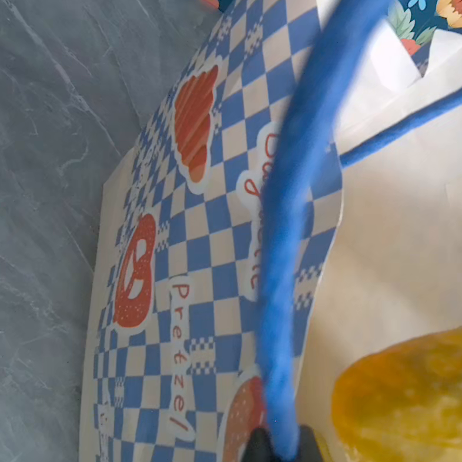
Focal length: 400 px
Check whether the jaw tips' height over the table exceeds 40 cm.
No.
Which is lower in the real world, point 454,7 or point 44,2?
Point 44,2.
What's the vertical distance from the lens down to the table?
35.2 cm.
